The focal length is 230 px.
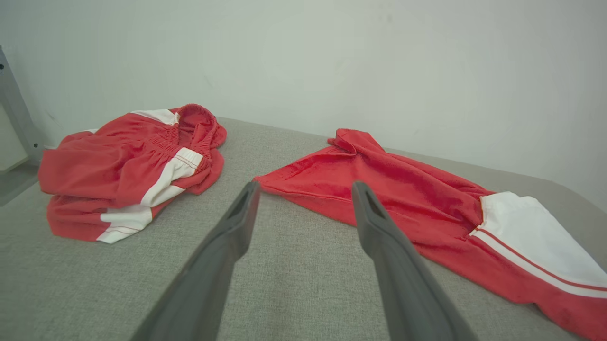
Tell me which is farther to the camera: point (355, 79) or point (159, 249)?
point (355, 79)

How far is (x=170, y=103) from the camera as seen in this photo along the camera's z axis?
0.589m

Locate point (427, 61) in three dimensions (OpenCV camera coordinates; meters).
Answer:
(0.300, -0.246, 0.541)

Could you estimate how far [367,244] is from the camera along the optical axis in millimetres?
83

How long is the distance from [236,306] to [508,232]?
0.292 m

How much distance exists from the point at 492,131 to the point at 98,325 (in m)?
0.853

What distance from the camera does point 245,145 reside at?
36.0 centimetres

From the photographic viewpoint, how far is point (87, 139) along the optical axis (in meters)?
0.266

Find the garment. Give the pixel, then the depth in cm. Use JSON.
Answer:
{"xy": [393, 184], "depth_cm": 32.7}

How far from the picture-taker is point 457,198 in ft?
0.923

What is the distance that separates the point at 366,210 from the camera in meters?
0.084

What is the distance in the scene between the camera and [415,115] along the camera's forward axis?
2.002 feet

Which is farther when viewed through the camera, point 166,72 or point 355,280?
point 166,72

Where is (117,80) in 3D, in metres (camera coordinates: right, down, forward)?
(-0.455, -0.208, 0.559)

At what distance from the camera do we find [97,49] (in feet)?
1.713

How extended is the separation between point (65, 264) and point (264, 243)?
0.522ft

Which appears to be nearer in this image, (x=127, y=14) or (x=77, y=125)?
(x=127, y=14)

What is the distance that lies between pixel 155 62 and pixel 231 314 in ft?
1.943
